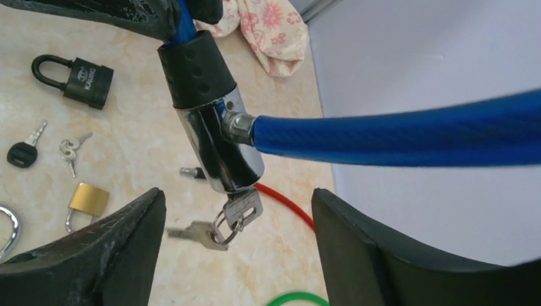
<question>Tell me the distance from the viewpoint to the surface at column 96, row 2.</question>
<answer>Roughly 10.3 centimetres.</answer>
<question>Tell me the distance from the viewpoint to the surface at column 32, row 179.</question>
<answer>Roughly 35.1 centimetres.</answer>
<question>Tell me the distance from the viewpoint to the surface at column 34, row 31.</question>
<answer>Roughly 39.4 centimetres.</answer>
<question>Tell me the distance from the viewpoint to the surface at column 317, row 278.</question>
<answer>Roughly 59.6 centimetres.</answer>
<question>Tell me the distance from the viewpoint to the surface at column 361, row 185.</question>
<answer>Roughly 70.3 centimetres.</answer>
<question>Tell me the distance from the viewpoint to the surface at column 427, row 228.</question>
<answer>Roughly 59.9 centimetres.</answer>
